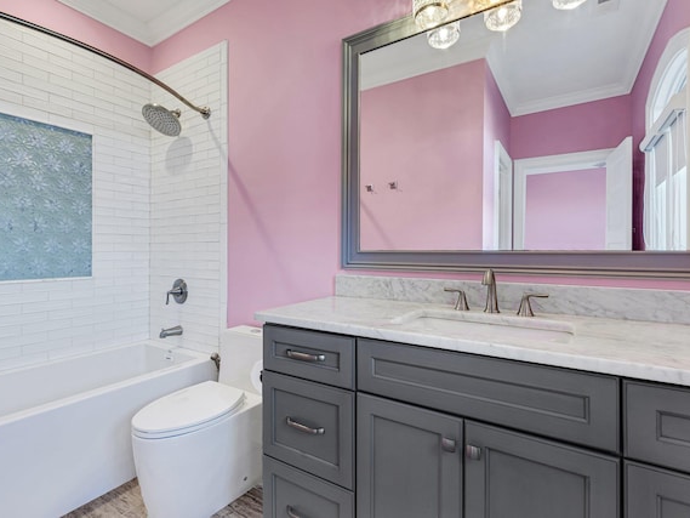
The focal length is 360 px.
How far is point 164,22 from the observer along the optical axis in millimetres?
2468

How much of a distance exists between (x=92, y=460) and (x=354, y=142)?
1.93 m

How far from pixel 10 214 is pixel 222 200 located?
1148mm

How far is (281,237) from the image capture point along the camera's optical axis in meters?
1.99

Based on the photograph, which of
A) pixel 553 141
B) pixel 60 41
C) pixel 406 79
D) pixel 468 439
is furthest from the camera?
pixel 60 41

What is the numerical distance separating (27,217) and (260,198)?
1.35 meters

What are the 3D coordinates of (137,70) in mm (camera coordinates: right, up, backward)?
(-1139, 1030, -1965)

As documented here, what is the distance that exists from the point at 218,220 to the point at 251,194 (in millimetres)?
319

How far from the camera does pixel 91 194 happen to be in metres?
2.34

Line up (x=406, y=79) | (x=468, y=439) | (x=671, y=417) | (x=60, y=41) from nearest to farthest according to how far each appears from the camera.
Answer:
(x=671, y=417), (x=468, y=439), (x=406, y=79), (x=60, y=41)

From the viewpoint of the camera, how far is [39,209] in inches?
82.7

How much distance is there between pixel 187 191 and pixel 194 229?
0.28m

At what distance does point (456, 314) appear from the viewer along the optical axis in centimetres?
134

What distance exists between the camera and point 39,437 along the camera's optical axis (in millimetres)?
1486

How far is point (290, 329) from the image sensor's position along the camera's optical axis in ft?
4.06

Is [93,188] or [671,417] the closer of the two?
[671,417]

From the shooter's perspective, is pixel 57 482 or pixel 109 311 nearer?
pixel 57 482

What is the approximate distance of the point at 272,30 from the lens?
2.01m

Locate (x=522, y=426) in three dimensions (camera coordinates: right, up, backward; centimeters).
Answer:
(41, -39, -86)

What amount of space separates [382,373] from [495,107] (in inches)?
44.1

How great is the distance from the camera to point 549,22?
1.36 metres

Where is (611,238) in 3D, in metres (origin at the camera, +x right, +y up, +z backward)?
(0.90, 0.07, -1.26)

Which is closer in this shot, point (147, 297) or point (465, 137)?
point (465, 137)
